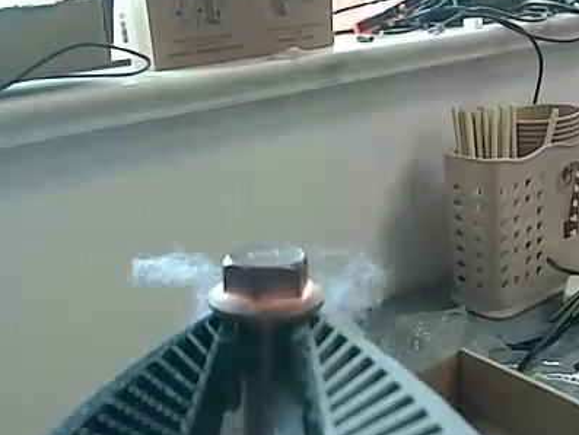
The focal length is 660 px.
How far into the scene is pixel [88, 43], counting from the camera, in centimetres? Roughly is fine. Looks like 47 centimetres.
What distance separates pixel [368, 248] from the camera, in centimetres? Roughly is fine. Looks like 67 centimetres.
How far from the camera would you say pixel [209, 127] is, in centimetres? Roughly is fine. 55 centimetres.
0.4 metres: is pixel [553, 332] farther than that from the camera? yep
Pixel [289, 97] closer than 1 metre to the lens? yep
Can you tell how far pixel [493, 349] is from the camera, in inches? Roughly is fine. About 23 inches.
